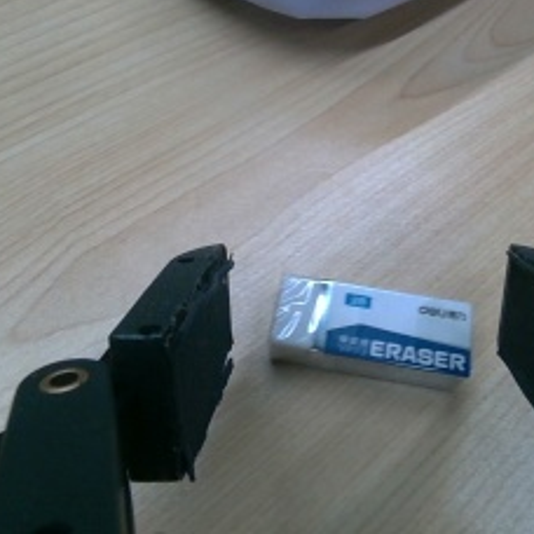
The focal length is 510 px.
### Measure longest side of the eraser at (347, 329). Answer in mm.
Approximately 43 millimeters.

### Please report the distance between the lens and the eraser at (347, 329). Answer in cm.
Depth: 11.1 centimeters.

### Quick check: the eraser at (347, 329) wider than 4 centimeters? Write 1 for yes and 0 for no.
0

